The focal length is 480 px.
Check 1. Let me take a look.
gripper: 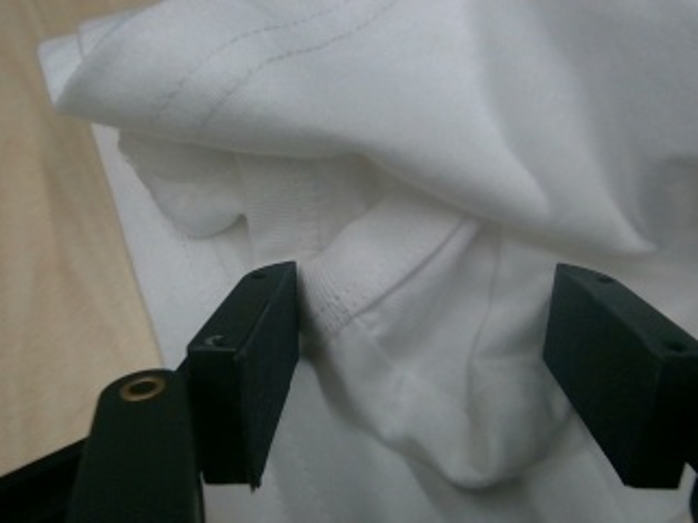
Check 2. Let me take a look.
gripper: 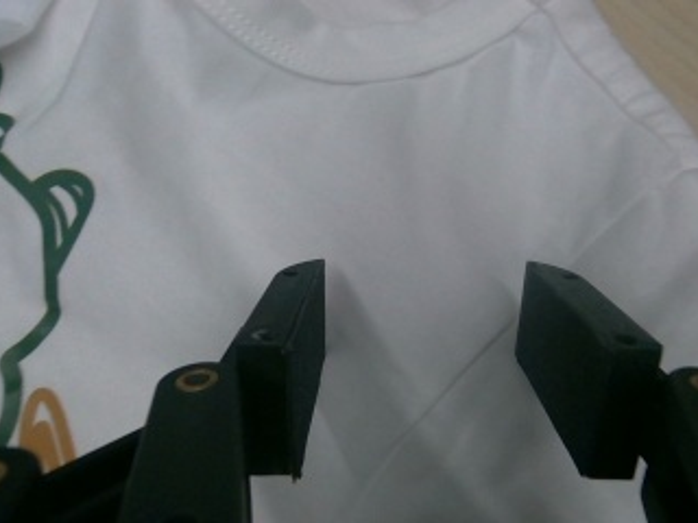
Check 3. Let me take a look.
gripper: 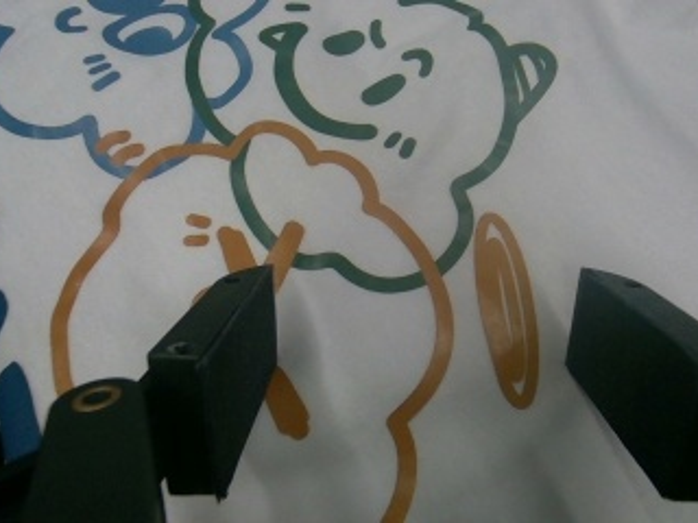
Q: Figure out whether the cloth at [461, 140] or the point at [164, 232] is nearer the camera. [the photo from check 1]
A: the cloth at [461, 140]
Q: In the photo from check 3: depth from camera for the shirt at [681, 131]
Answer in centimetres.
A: 12.1cm
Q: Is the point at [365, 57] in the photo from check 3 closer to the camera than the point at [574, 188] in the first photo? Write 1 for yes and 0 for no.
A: 0
